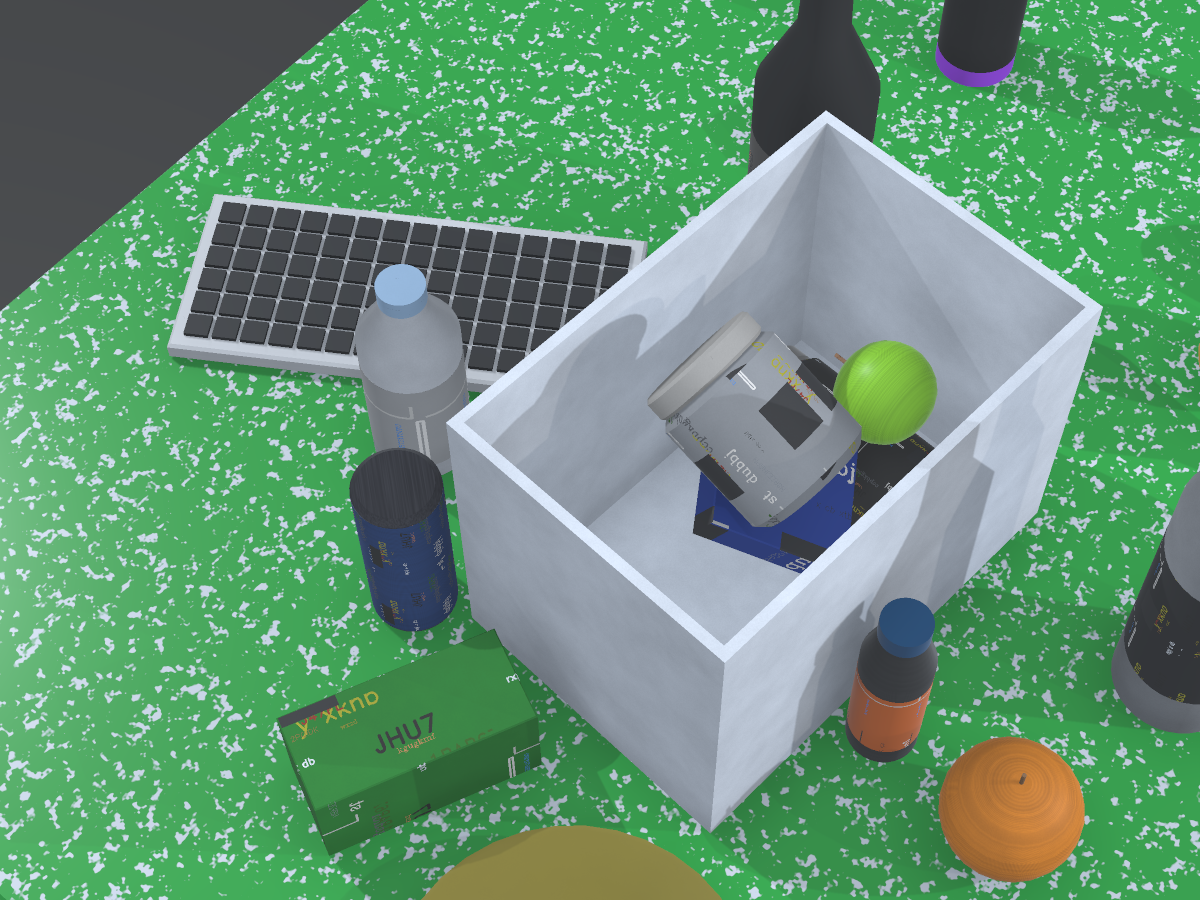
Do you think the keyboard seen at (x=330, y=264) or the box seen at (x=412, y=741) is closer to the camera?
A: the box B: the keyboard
A
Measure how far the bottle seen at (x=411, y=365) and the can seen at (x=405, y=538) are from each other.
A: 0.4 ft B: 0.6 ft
A
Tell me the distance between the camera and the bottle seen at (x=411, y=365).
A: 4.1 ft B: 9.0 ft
A
